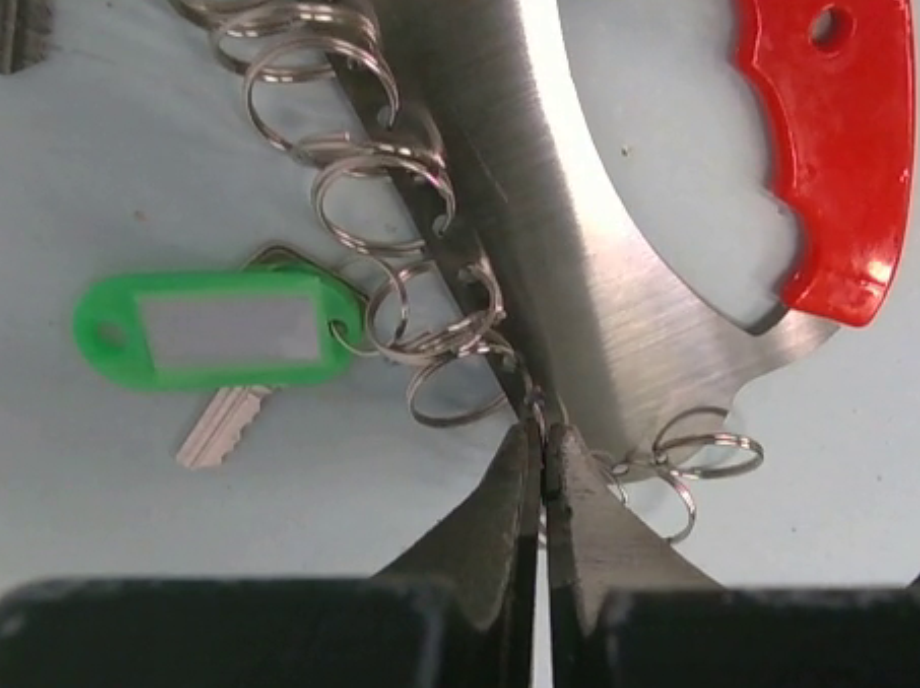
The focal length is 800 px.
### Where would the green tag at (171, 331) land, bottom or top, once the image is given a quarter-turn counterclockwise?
bottom

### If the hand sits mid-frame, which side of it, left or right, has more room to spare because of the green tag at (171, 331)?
right

